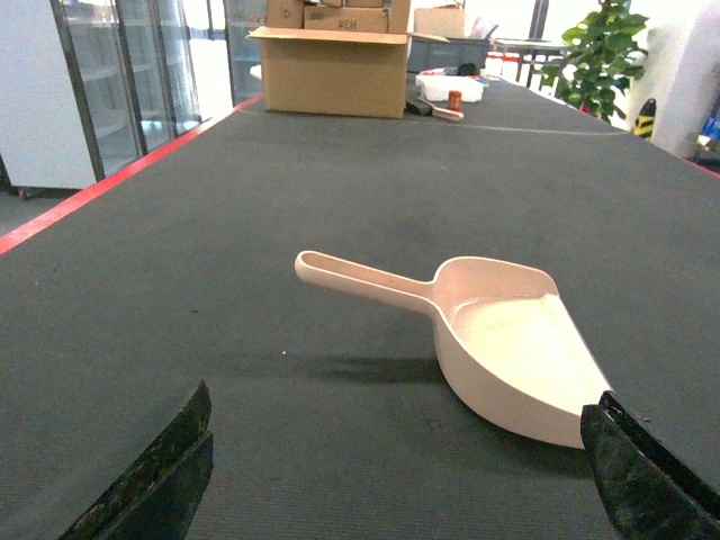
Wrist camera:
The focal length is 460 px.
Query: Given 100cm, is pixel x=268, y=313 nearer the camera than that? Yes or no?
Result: Yes.
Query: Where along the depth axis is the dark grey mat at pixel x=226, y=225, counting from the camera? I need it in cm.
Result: ~66.3cm.
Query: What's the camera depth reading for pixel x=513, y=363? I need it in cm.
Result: ~41.3cm.
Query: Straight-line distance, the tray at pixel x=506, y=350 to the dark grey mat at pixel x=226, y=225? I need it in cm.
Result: ~43.9cm.
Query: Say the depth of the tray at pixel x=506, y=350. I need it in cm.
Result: ~42.8cm.
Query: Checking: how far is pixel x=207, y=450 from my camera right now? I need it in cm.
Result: ~9.5cm.
